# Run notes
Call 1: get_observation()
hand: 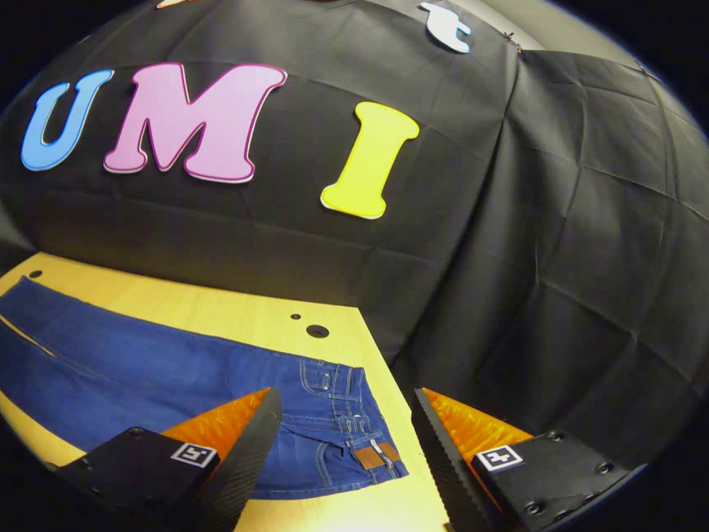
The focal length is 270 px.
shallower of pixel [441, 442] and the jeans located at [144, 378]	pixel [441, 442]
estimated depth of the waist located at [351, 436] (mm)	322
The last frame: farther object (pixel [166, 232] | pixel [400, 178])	pixel [400, 178]
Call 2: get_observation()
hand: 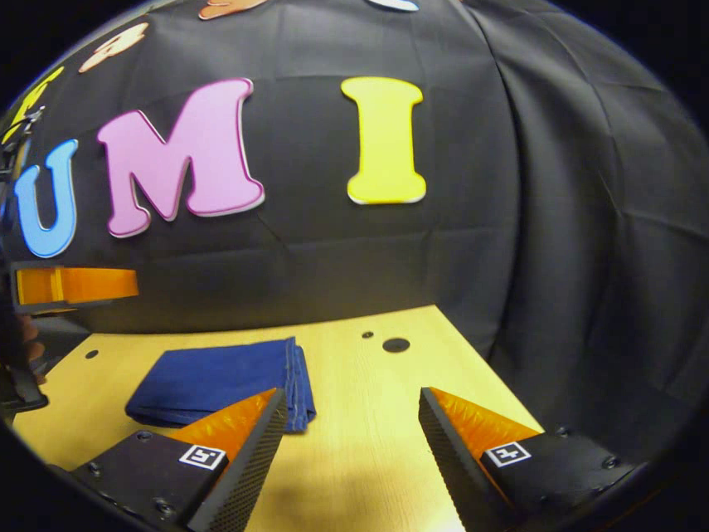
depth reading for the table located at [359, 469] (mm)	231
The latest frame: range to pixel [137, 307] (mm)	491
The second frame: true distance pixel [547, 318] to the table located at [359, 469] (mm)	556
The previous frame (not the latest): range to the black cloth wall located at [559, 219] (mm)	613
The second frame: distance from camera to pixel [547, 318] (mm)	509
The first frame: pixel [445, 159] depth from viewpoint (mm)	683
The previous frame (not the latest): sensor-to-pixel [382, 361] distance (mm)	596
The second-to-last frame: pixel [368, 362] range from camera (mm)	577
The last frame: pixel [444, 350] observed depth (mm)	446
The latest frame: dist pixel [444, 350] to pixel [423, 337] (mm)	58
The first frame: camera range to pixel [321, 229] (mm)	676
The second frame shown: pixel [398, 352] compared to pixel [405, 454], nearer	pixel [405, 454]
